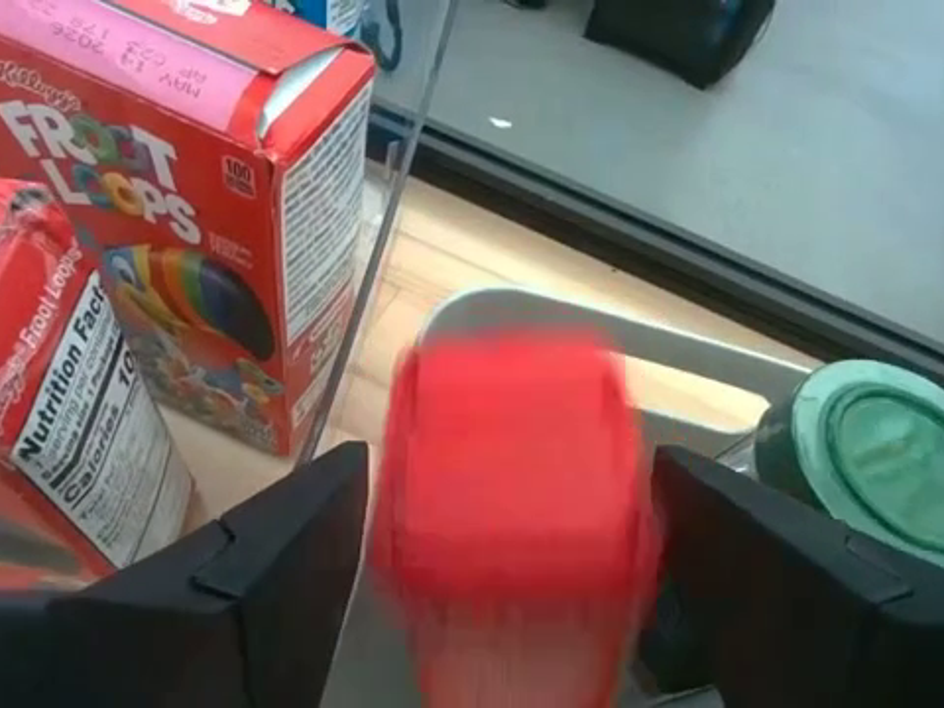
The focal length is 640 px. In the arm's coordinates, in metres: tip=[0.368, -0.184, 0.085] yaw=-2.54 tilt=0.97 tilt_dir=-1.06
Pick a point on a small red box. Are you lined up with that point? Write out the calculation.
Small red box: pixel (518, 472)
Going straight down, the gripper lands at: (525, 465)
Gap right in the image: about -0.002 m
Gap up in the image: about -0.003 m
Image right, in the arm's axes = (cos(yaw), sin(yaw)) = (cos(-2.54), sin(-2.54)) = (-0.824, -0.566)
Image up, in the arm's axes = (-sin(yaw), cos(yaw)) = (0.566, -0.824)
Move = gap right * image right + gap up * image up = -0.002 * (-0.824, -0.566) + (-0.003) * (0.566, -0.824) = (0.000, 0.004) m
Goal = tip + move = (0.368, -0.184) + (0.000, 0.004) = (0.368, -0.180) m
Length of the move = sqrt(0.000^2 + 0.004^2) = 0.004 m
Lined up (within 0.02 m)? 0.004 < 0.02, so yes
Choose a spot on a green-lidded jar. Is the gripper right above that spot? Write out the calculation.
Green-lidded jar: pixel (901, 463)
Going straight down, the gripper lands at: (525, 465)
Gap right in the image: about 0.069 m
Gap up in the image: about 0.003 m
Image right, in the arm's axes = (cos(yaw), sin(yaw)) = (cos(-2.54), sin(-2.54)) = (-0.824, -0.566)
Image up, in the arm's axes = (-sin(yaw), cos(yaw)) = (0.566, -0.824)
Move = gap right * image right + gap up * image up = 0.069 * (-0.824, -0.566) + 0.003 * (0.566, -0.824) = (-0.055, -0.042) m
Goal = tip + move = (0.368, -0.184) + (-0.055, -0.042) = (0.313, -0.226) m
Length of the move = sqrt((-0.055)^2 + (-0.042)^2) = 0.069 m
Lined up (within 0.02 m)? 0.069 >= 0.02, so no
